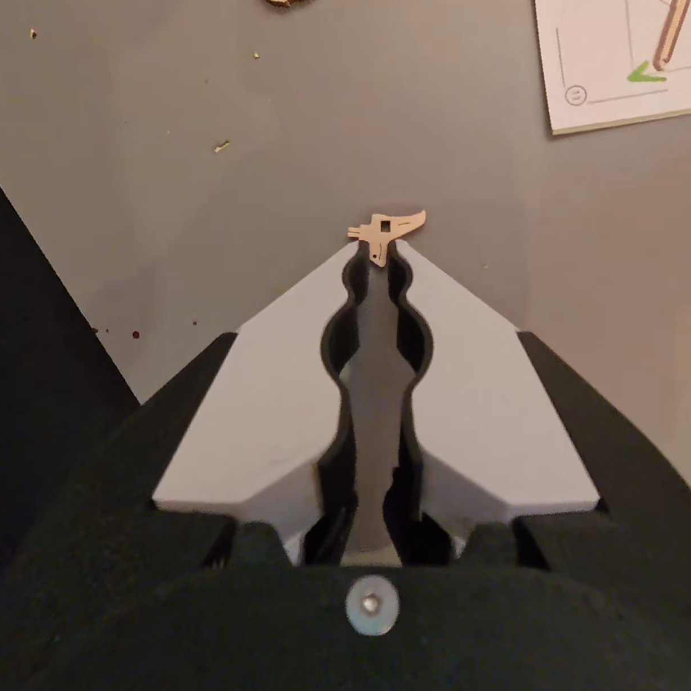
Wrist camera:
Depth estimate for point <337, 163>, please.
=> about 15.0 centimetres
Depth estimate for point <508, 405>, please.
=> about 7.9 centimetres
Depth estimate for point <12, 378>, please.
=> about 19.2 centimetres
